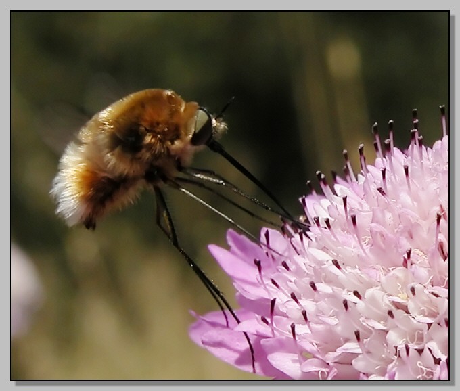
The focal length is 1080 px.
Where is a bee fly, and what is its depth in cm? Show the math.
Pixel: (148, 162)
Opposite edges: (71, 142), (304, 225)
Span in the image = √((304 − 71)² + (225 − 142)²) = 247 px
Actual span ≈ 1.5 cm
Distance = focal length × actual span / span in the image = 1080 × 1.5 / 247 = 6.6 cm
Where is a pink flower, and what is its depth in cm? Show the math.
Pixel: (348, 277)
Opposite edges: (237, 366), (448, 194)
Span in the image = √((448 − 237)² + (366 − 194)²) = 272 px
Actual span ≈ 1.5 cm
Distance = focal length × actual span / span in the image = 1080 × 1.5 / 272 = 6.0 cm
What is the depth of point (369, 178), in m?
0.06
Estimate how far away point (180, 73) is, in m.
0.09
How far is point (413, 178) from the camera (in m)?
0.06
